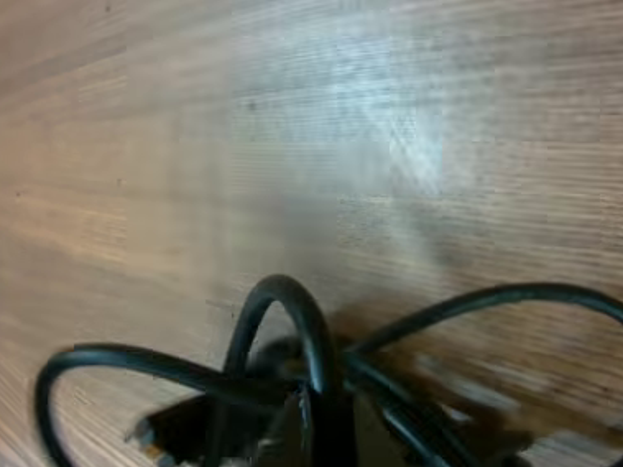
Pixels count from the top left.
For this image, determine the depth of the surface at (x=240, y=434). Use cm.
22.0 centimeters

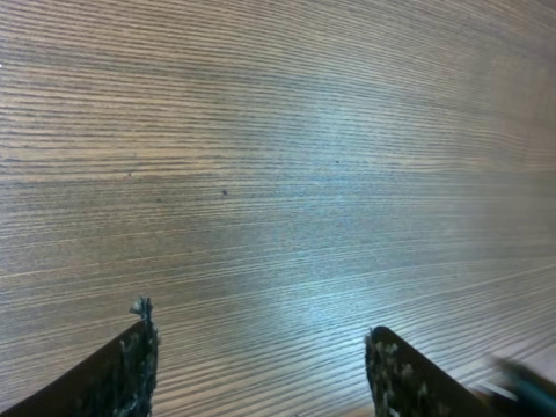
For this image, determine the depth of the surface at (x=216, y=169). Use cm.
21.6 centimeters

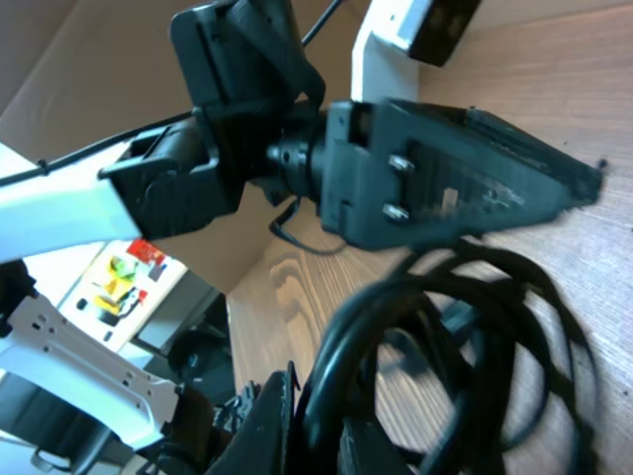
For this image, determine the depth of the surface at (x=7, y=215). Use cm.
29.4 centimeters

